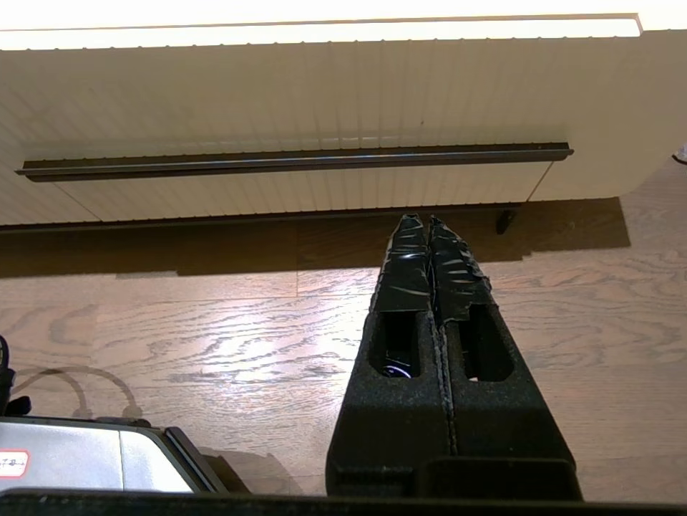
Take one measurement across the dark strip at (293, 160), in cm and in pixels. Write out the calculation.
Real size ≈ 59.1 cm
Edges: (16, 172), (571, 149)
Apparent size = sqrt((571 - 16)^2 + (172 - 149)^2) = 555 px
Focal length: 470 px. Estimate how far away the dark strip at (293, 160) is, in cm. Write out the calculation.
Depth = focal length * real size / apparent size = 470 * 59.1 / 555 = 50.0 cm
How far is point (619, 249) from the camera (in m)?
0.774
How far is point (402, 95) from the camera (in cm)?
42.3
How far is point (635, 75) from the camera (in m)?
0.410
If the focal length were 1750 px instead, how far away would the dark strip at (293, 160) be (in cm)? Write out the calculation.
Depth = focal length * real size / apparent size = 1750 * 59.1 / 555 = 186.4 cm
